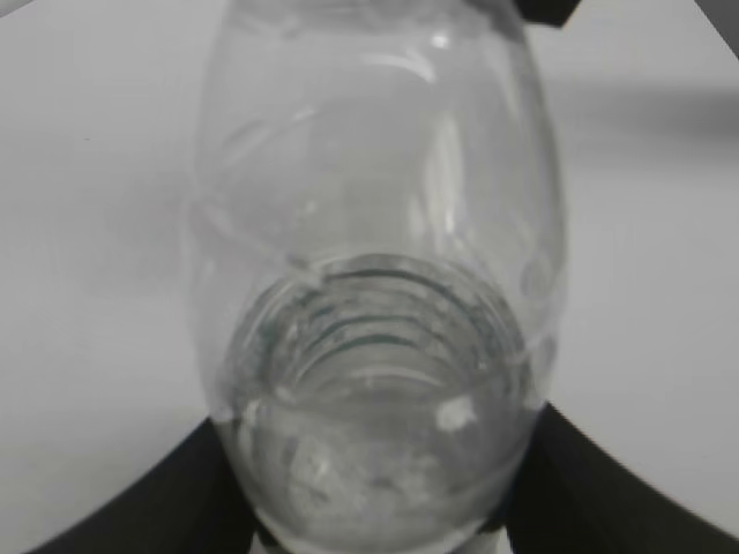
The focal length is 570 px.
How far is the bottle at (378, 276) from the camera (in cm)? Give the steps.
Real size ≈ 15.6 cm
Edge pixels: (188, 276), (564, 276)
Size in the image = 564 − 188 = 376 px
Distance = focal length × real size / size in the image = 570 × 15.6 / 376 = 23.6 cm
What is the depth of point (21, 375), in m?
0.20
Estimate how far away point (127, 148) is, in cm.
31.1
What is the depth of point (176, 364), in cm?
20.2
